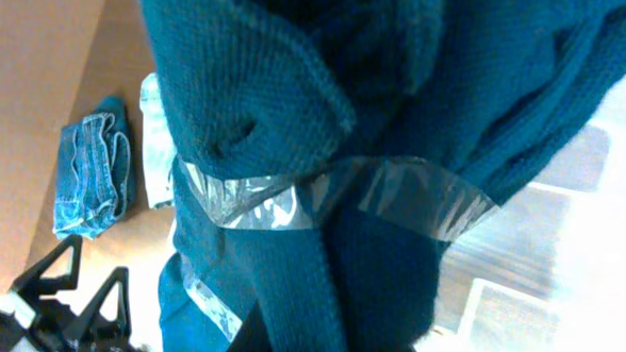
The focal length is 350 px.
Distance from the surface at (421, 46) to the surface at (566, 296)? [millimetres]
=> Estimated: 348 millimetres.
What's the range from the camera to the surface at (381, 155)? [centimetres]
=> About 8.3 centimetres from the camera.
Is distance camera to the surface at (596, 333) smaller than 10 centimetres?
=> no
